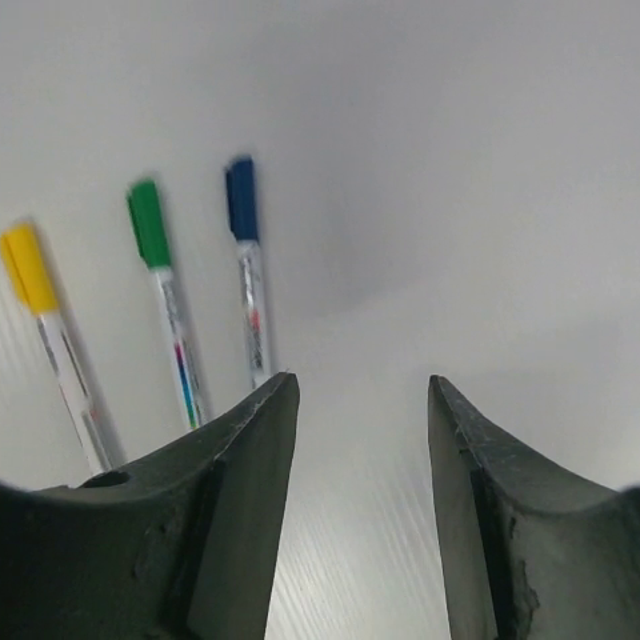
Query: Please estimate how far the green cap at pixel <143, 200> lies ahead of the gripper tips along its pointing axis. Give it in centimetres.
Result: Still 11.5 cm.
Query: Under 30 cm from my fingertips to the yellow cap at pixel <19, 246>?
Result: yes
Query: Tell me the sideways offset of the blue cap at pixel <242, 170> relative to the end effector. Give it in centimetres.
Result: Close to 7.1 cm left.
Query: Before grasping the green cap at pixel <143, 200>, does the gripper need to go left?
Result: yes
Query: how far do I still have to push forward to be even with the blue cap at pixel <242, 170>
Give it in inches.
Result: 5.3 in more.
